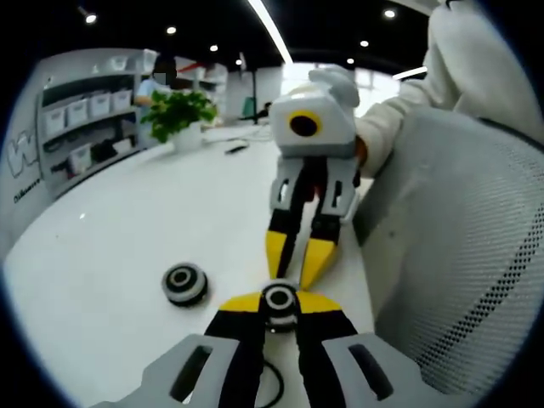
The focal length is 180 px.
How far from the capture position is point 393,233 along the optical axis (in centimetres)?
17.7

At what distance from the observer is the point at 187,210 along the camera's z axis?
267 millimetres

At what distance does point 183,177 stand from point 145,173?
0.21m

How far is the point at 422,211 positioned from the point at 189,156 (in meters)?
0.71

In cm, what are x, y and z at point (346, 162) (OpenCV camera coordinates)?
(6.6, -4.3, 15.7)

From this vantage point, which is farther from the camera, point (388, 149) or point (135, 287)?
point (388, 149)

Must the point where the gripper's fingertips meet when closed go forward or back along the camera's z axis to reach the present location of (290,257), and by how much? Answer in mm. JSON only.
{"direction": "forward", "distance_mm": 53}

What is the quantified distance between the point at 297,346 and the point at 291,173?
155 millimetres

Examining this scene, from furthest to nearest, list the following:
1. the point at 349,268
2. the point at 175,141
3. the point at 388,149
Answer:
the point at 175,141 > the point at 388,149 > the point at 349,268

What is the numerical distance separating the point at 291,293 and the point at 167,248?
0.16 meters

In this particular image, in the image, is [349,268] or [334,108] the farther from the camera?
[349,268]

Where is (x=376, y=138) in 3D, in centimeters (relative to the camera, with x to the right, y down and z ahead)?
(13.3, -9.2, 19.9)

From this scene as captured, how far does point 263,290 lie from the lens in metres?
0.13

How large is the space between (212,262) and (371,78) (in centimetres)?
569.8

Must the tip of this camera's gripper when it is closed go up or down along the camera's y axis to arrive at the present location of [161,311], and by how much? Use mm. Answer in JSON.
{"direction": "down", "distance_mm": 32}

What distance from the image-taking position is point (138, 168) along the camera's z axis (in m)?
0.56

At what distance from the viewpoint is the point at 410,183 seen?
0.559 ft

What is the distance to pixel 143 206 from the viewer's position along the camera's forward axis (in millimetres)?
280

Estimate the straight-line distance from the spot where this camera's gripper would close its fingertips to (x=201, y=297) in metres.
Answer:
0.07

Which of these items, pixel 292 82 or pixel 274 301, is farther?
pixel 292 82

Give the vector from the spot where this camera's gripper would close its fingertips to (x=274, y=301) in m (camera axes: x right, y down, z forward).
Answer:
(-0.005, 0.009, 0.004)

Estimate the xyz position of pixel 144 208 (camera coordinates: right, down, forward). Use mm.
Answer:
(-247, -1, 274)

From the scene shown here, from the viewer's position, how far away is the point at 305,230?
8.80 inches

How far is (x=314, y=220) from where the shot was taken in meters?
0.15

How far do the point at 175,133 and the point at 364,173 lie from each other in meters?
0.72

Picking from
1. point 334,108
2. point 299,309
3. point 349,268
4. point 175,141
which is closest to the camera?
point 299,309

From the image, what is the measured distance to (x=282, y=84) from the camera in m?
4.21
